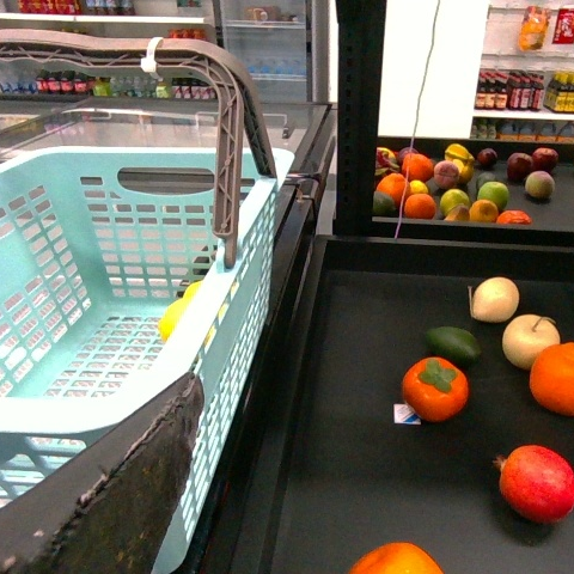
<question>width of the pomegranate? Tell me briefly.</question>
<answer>The pomegranate: about 3.0 inches.</answer>
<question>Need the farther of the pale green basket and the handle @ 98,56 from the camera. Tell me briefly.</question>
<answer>The pale green basket, I'd say.</answer>
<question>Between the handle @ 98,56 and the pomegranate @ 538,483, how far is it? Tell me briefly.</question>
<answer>Around 20.7 inches, point to point.</answer>
